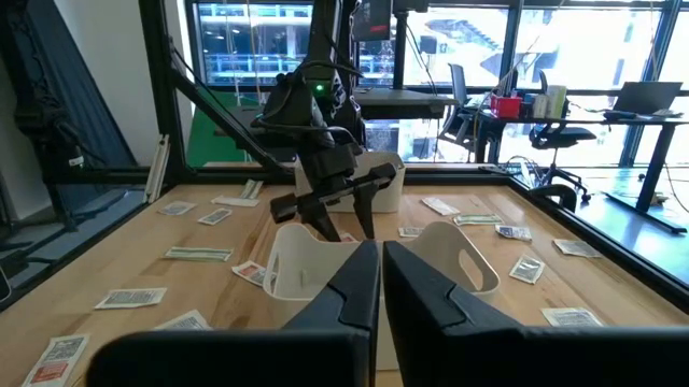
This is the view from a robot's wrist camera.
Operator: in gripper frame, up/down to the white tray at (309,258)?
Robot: Nudge it 0.147 m down.
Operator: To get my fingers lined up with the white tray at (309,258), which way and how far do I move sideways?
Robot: Maybe 0.057 m left.
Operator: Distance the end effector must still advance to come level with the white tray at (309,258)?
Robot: About 0.243 m along the axis.
